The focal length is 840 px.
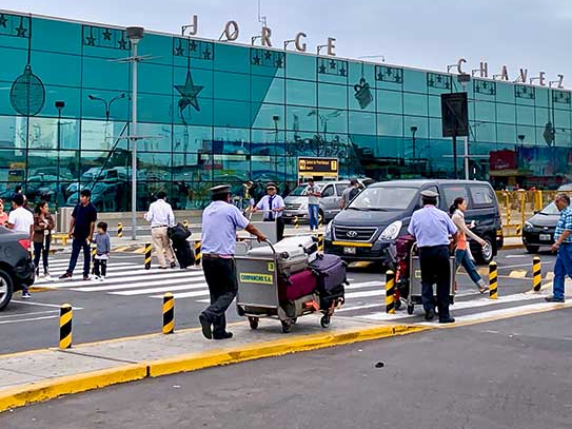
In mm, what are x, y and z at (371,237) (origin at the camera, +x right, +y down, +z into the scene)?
(1806, 490, 17796)

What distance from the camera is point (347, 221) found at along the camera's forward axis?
59.7 feet

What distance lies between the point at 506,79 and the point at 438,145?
374 inches

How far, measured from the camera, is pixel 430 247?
435 inches

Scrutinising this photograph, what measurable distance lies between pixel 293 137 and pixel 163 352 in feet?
146

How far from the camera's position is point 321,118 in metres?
54.5

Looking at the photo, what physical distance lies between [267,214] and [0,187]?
22461mm

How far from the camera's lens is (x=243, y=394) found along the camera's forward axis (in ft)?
24.5

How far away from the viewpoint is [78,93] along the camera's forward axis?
43285mm

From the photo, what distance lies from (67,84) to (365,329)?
3549 centimetres

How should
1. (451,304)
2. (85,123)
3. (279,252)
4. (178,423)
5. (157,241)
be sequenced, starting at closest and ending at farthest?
(178,423)
(279,252)
(451,304)
(157,241)
(85,123)

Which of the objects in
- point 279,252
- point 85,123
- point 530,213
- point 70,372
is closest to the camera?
point 70,372

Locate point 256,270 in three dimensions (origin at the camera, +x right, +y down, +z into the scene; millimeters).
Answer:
(-350, 663, 10031)

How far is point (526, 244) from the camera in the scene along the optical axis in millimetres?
24049

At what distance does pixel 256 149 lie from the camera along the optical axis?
51269mm

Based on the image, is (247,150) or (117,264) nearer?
(117,264)

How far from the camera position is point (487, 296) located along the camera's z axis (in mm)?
14733

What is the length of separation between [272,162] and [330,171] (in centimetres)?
519

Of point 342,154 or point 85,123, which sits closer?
point 85,123

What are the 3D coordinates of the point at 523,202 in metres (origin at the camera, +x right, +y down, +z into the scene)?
(8.78, -0.43, 30.98)

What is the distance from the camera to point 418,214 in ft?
36.6

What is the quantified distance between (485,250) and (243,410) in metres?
14.3

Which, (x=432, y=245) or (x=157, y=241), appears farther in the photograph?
(x=157, y=241)
